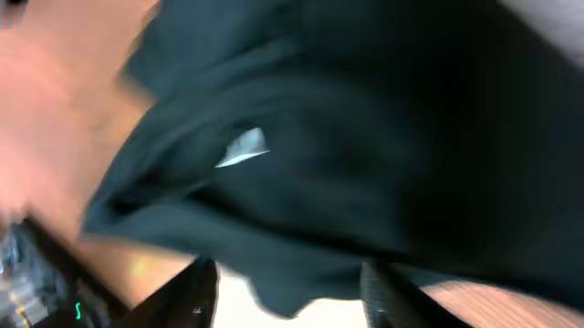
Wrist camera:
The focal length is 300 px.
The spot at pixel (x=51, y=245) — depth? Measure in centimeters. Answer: Estimated at 33.0 cm.
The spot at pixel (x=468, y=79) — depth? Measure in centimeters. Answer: Estimated at 13.5 cm.
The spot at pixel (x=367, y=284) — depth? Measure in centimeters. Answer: Estimated at 9.3 cm.
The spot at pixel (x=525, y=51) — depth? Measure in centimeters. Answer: Estimated at 12.7 cm.
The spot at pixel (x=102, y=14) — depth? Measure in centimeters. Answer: Estimated at 23.1 cm.
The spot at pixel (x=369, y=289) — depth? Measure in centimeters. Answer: Estimated at 9.1 cm.
